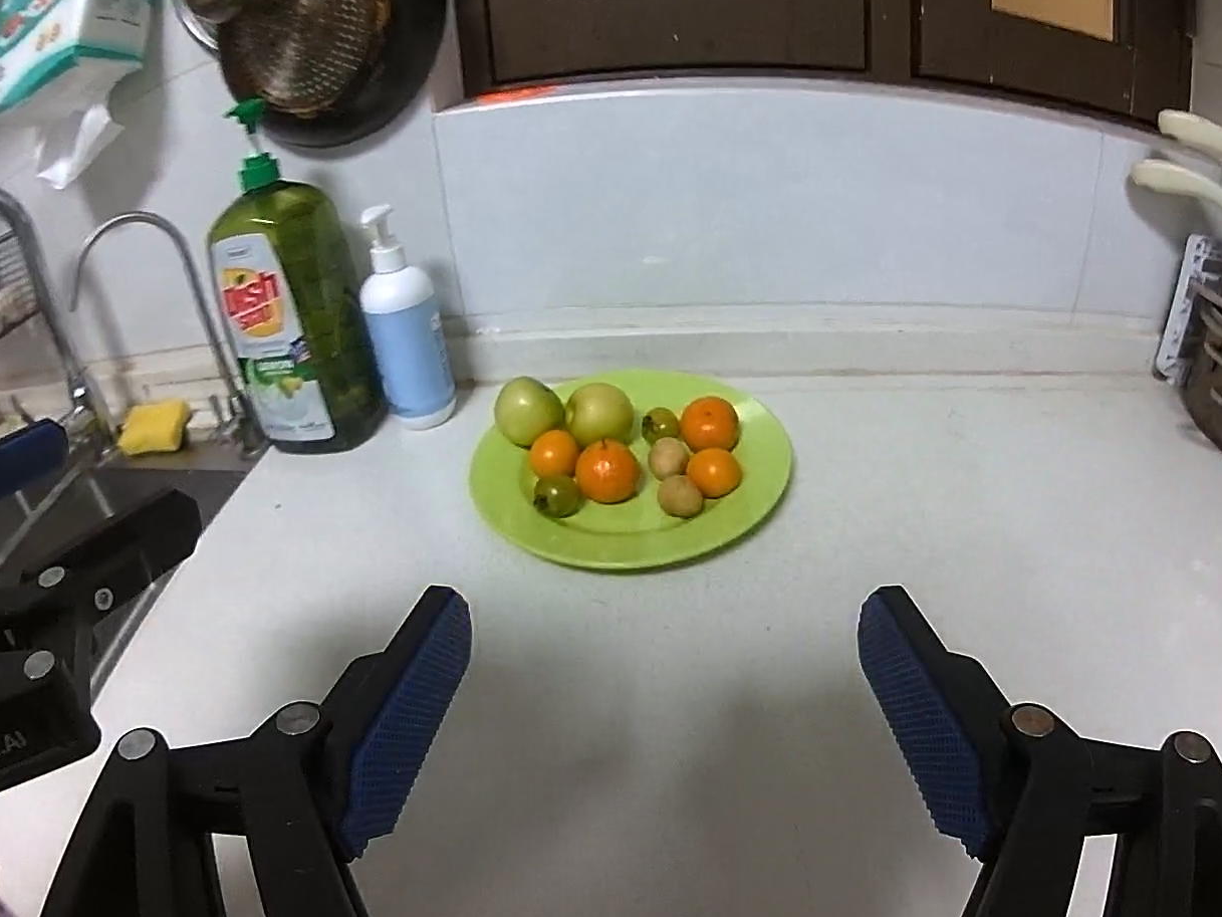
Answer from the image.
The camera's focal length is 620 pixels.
Work out how far the green dish soap bottle at (284, 276) is from the green plate at (631, 535). Measure in inches. 12.4 inches
Depth check: which is nearer the camera, the green plate or the sink tap at (245, 426)? The green plate
Measure the width of the green apple at (530, 408) from the image. Measure in inches. 1.9 inches
